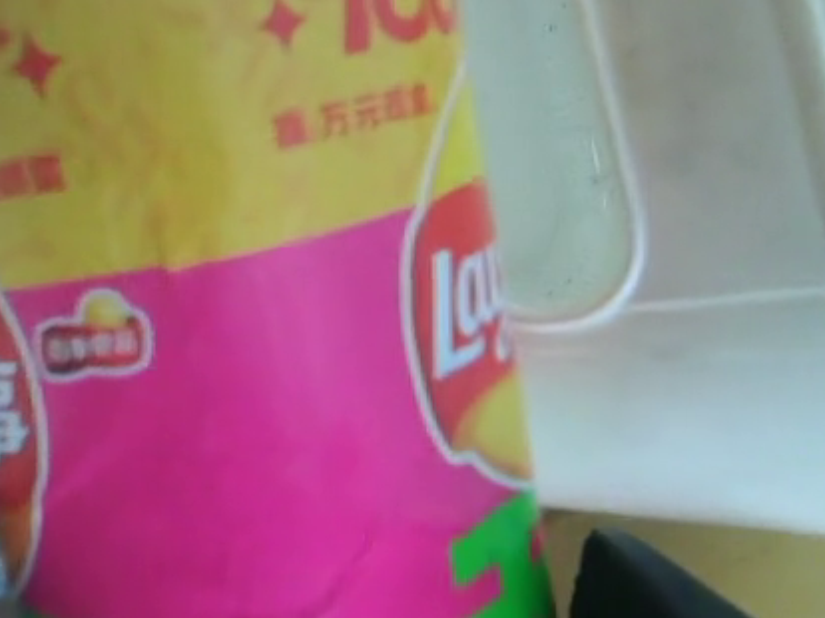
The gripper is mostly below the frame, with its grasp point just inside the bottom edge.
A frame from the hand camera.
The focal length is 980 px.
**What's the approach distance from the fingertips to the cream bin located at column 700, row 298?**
0.011 m.

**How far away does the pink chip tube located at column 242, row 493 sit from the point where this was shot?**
0.093 m.

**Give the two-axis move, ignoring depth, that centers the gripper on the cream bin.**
Right by 0.052 m, up by 0.034 m.

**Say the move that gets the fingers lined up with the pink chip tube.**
Left by 0.003 m, up by 0.025 m.

